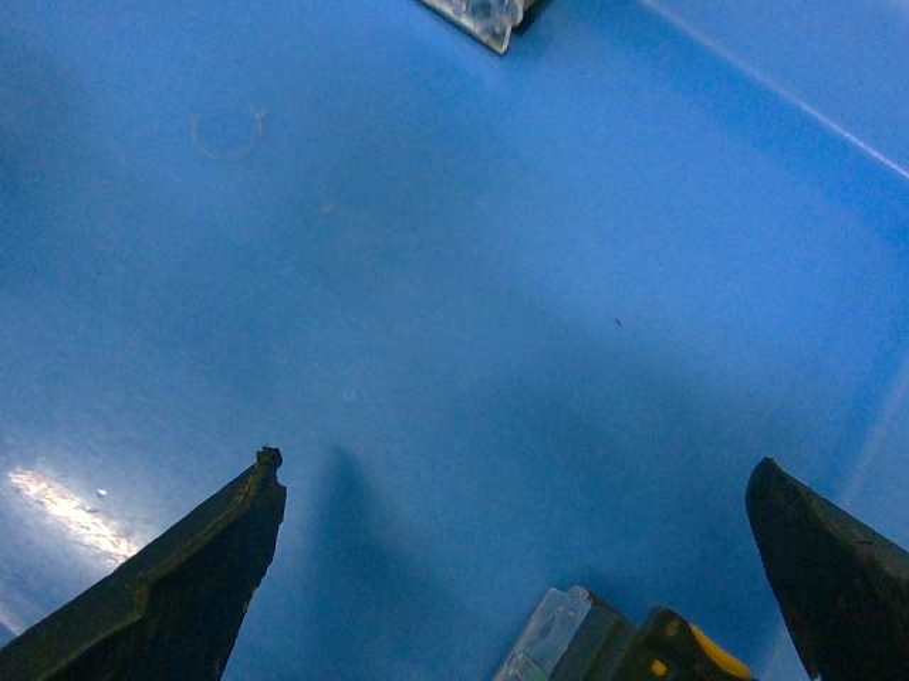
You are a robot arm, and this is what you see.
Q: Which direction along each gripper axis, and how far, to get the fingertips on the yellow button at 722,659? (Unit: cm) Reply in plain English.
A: Travel 3.5 cm right, 2.2 cm down and 1.8 cm back.
